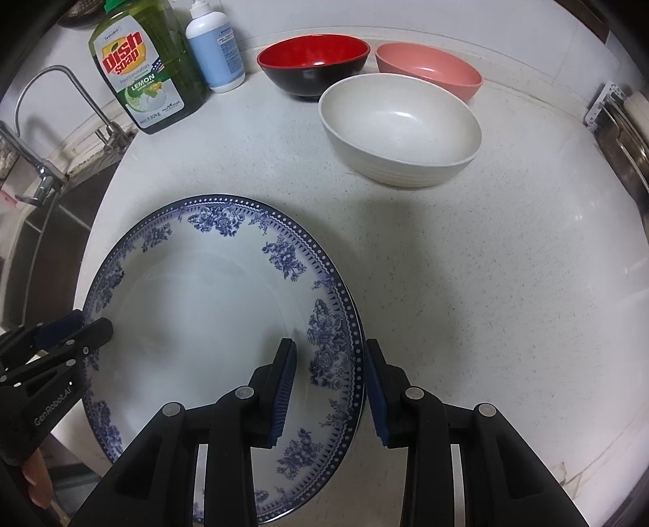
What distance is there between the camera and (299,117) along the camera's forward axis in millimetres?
219

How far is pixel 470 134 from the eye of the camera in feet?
0.483

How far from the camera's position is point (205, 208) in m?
0.147

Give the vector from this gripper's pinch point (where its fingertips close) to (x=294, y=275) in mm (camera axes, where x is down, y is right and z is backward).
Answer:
(-38, -19, -4)

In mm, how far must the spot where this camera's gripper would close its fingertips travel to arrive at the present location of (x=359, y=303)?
39

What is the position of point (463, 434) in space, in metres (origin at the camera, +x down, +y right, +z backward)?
(0.052, 0.044, -0.061)

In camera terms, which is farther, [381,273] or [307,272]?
[381,273]

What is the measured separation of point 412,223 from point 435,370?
0.339ft

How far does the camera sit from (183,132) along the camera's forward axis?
0.234m

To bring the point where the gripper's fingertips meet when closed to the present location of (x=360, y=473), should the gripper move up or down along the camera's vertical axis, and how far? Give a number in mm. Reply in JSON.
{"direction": "down", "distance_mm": 87}

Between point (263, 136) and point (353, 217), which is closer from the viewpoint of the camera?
point (353, 217)

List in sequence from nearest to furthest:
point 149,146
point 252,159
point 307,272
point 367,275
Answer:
point 307,272 → point 367,275 → point 252,159 → point 149,146

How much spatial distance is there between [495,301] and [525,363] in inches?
2.16

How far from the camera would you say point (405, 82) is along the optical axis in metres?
0.164

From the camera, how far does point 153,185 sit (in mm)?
209

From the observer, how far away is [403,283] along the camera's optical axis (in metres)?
0.159

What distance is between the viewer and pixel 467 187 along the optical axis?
0.181m

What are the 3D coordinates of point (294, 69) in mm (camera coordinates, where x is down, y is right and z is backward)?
(-182, -30, -160)

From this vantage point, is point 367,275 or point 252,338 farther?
point 367,275

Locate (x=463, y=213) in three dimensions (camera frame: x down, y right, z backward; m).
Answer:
(-0.051, 0.107, -0.173)

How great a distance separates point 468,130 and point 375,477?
0.258 m

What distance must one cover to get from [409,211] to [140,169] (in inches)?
12.16

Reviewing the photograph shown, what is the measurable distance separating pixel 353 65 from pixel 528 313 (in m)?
0.260

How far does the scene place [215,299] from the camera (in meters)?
0.141

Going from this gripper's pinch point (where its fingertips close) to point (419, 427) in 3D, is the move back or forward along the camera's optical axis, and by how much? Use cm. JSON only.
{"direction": "back", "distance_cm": 7.0}

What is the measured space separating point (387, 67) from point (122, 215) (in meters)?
0.323

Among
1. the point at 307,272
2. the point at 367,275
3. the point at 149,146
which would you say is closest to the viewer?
the point at 307,272
